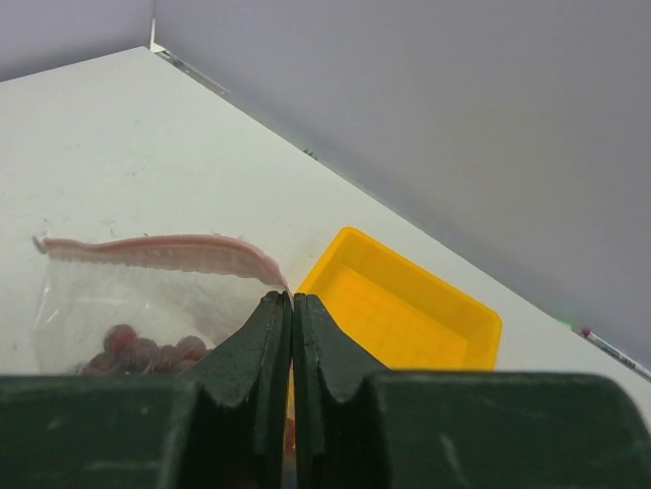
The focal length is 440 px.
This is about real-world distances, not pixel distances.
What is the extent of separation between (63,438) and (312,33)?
79.8 centimetres

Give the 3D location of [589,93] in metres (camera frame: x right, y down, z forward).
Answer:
(0.341, -0.196, 0.587)

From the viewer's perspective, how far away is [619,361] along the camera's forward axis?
0.74 meters

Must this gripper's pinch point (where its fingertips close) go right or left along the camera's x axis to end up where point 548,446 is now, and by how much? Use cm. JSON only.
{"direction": "right", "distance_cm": 2.7}

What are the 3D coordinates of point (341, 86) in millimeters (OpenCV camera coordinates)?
(26, -272, 762)

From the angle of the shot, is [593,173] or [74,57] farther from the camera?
[74,57]

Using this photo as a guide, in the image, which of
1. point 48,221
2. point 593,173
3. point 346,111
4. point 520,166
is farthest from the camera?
point 346,111

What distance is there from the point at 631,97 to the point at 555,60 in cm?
10.0

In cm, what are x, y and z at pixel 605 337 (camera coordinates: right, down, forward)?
(46.2, 15.4, 75.2)

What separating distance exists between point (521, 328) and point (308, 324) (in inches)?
26.46

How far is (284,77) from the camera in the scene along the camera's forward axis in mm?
811

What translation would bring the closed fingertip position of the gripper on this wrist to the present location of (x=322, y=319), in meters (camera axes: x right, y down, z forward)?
(0.011, 0.001, -0.037)

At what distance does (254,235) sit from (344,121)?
11.56 inches

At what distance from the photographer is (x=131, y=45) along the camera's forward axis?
888mm

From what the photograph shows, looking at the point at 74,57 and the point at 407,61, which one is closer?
the point at 407,61

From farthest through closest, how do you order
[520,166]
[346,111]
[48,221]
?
[346,111], [520,166], [48,221]

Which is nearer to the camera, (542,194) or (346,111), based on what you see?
(542,194)

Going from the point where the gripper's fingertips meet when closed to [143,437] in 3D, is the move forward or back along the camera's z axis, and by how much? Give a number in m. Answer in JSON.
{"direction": "back", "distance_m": 0.117}

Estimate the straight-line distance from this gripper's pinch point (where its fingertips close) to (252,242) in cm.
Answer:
48.6

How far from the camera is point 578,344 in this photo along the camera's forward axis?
71.6 cm

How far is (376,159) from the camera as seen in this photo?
80.0 cm

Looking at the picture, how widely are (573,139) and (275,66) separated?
0.51 m

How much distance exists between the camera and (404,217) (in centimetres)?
82.6

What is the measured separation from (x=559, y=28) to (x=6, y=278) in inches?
28.54

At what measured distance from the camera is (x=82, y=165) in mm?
616

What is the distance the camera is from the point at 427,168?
2.489 feet

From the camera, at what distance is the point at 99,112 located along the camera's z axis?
2.314 ft
